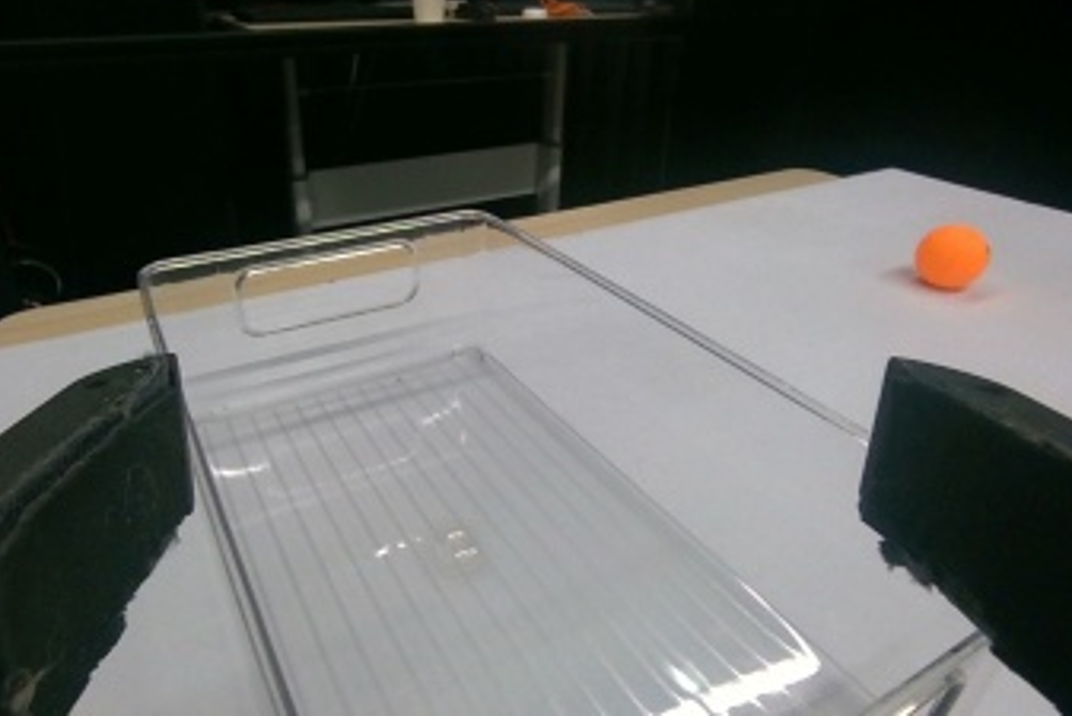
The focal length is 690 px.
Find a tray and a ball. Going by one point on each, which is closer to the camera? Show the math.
Tray: pixel (456, 510), depth ≈ 26.9 cm
Ball: pixel (952, 252), depth ≈ 43.8 cm
Compare the depths: 26.9 < 43.8
Closer to the camera: tray
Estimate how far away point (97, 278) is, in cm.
147.7
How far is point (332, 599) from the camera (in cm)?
23.2
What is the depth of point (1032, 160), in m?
0.742
